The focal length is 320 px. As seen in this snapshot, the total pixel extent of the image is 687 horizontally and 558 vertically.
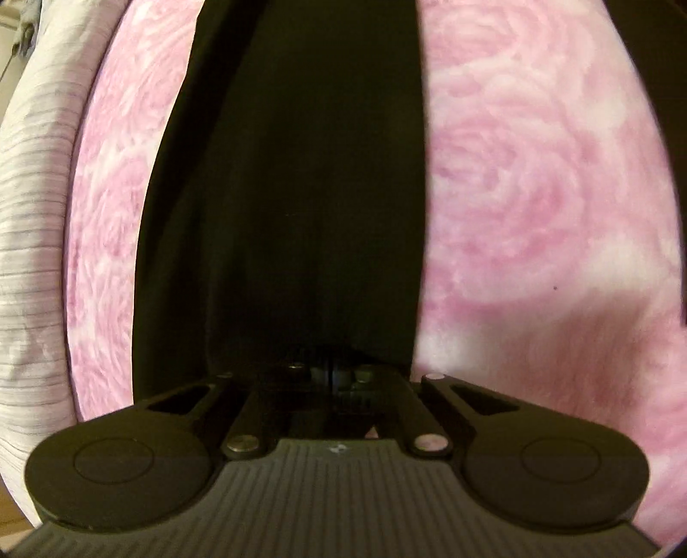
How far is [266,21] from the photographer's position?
15.1 centimetres

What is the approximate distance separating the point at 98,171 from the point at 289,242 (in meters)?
0.279

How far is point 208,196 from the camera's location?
0.167m

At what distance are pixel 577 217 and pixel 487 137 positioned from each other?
0.047 metres

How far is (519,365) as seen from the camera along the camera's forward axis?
10.7 cm

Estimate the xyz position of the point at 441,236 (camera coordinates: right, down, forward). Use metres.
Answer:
(0.037, -0.020, 0.119)

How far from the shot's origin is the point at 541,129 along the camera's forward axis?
0.098 m

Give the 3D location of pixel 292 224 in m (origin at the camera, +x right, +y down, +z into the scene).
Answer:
(-0.024, -0.028, 0.143)

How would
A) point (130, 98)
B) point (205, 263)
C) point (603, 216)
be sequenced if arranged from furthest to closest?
point (130, 98) → point (205, 263) → point (603, 216)

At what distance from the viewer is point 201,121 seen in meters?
0.164

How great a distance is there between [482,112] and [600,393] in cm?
12.4

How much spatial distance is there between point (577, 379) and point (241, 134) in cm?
19.7

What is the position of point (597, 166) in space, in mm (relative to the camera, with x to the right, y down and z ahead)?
(96, -46, 88)

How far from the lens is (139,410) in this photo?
0.223 ft

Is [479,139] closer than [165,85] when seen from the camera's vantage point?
Yes

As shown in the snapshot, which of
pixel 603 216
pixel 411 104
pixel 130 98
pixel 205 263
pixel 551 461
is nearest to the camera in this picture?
pixel 551 461

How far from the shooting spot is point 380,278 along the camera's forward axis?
5.08 inches

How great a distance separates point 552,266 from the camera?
0.098 metres

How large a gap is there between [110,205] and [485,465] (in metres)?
0.323

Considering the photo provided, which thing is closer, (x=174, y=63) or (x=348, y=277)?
(x=348, y=277)

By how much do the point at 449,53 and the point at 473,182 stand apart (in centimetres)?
6.6

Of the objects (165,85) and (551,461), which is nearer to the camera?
(551,461)

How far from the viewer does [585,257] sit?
0.092m
